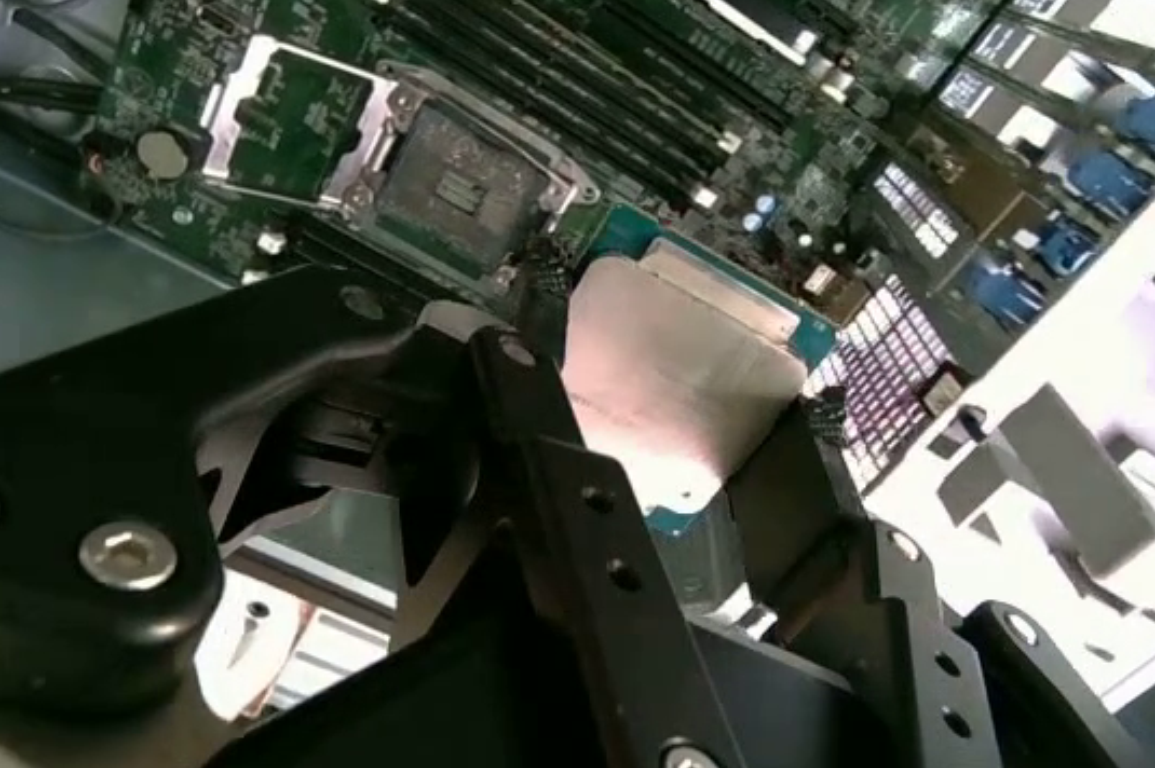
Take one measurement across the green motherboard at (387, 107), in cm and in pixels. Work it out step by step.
Physical size ≈ 32.3 cm
Edge pixels: (100, 107), (888, 107)
Size in pixels = 888 - 100 = 788 px
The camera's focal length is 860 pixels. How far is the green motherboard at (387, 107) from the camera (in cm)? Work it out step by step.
Distance from the camera = focal length * physical size / size in pixels = 860 * 32.3 / 788 = 35.3 cm
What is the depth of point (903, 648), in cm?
9.2
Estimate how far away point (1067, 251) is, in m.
0.25
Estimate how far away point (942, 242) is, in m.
0.28
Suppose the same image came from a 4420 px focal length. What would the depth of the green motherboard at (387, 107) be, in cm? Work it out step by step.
Distance from the camera = focal length * physical size / size in pixels = 4420 * 32.3 / 788 = 181.2 cm
